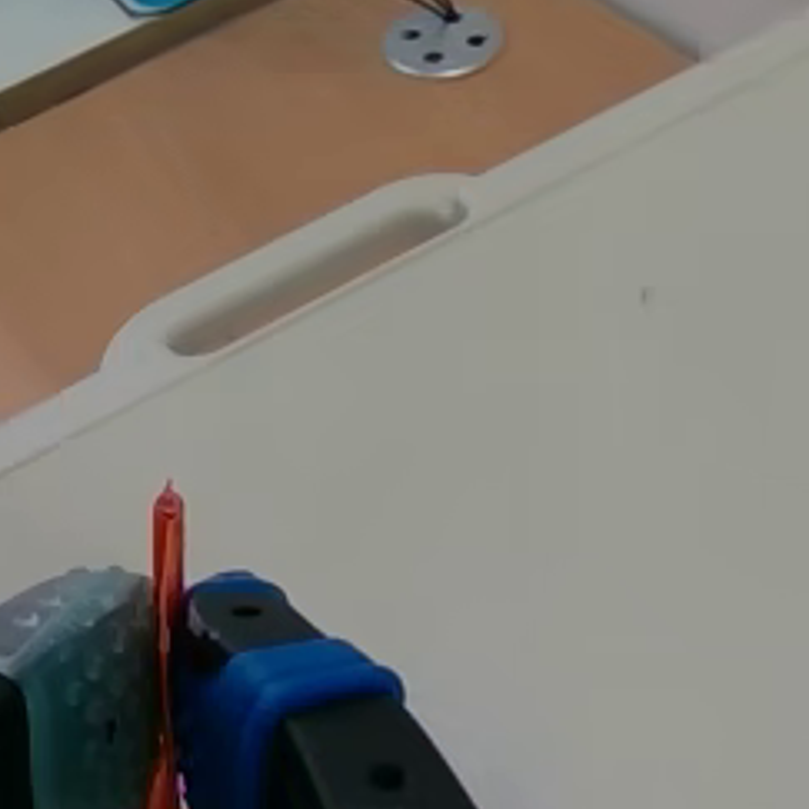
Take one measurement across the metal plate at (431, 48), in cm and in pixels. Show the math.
Physical span ≈ 7.4 cm
Opposite edges: (384, 44), (501, 44)
Span in pixels = 501 - 384 = 117 px
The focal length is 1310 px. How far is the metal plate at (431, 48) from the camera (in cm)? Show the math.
Depth = focal length × physical span / span in pixels = 1310 × 7.4 / 117 = 82.9 cm
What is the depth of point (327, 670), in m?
0.10
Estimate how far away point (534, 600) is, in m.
0.33
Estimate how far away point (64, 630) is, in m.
0.11
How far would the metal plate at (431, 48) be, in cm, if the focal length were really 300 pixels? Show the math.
Depth = focal length × physical span / span in pixels = 300 × 7.4 / 117 = 19.0 cm
